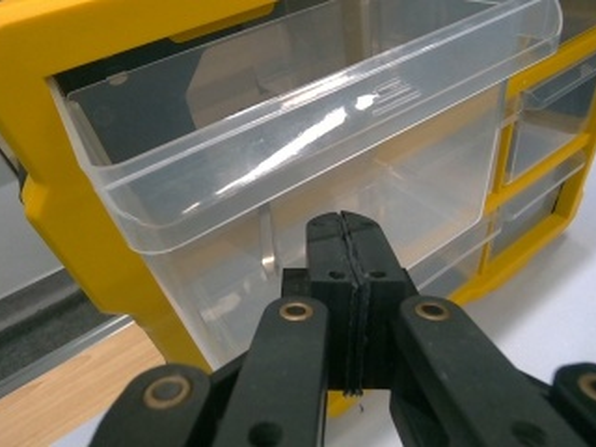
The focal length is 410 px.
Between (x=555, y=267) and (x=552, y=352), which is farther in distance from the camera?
(x=555, y=267)

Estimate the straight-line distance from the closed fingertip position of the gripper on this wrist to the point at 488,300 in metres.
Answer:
0.319

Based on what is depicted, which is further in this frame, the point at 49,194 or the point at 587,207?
the point at 587,207

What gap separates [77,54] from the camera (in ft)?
0.354

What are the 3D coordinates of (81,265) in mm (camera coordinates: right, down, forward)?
(-73, 14, 136)

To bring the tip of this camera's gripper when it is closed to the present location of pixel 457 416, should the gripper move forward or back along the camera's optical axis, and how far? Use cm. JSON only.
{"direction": "back", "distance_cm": 6.1}

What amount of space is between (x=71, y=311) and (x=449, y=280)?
1.286m

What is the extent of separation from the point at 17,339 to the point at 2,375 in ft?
0.374

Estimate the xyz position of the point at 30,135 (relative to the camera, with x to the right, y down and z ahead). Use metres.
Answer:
(-0.073, -0.024, 0.110)

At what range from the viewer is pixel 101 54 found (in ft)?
0.365

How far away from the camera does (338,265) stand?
0.289 feet

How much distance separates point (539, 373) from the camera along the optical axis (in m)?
0.320

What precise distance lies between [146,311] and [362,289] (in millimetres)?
112

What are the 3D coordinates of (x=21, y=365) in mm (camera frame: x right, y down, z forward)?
(-798, 411, 1154)

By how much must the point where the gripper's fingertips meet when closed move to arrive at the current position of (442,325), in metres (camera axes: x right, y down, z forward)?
(0.016, 0.010, -0.044)

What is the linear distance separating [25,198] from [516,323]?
0.374 meters

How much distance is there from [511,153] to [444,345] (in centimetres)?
27.1

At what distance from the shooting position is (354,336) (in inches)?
3.28

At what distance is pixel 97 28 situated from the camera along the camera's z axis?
0.354 feet

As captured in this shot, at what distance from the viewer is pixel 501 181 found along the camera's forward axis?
1.001 feet

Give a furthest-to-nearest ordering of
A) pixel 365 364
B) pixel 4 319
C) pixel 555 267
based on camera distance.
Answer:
pixel 4 319, pixel 555 267, pixel 365 364

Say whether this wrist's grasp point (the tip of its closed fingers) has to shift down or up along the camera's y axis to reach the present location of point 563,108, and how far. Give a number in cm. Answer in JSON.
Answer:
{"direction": "up", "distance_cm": 9.5}

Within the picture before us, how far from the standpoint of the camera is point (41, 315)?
1281 mm

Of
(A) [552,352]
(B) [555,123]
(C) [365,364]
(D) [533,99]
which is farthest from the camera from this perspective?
(A) [552,352]

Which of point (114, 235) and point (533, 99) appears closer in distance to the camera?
point (114, 235)

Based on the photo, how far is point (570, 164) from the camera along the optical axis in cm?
35.1
